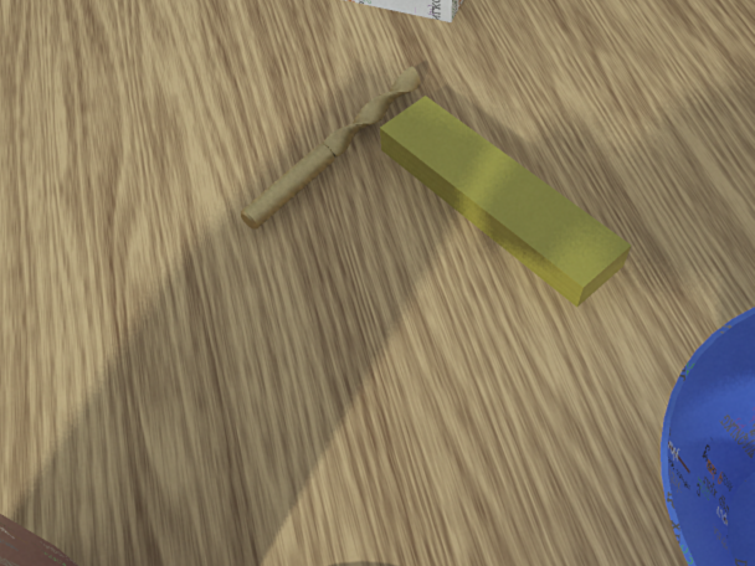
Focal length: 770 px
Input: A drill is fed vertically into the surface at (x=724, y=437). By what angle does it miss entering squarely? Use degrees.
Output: 59
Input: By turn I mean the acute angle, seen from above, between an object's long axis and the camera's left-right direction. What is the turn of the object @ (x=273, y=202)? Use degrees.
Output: 49
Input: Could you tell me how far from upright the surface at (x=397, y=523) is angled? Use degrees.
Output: 90
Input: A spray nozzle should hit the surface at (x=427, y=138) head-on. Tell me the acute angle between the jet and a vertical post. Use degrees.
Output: 0
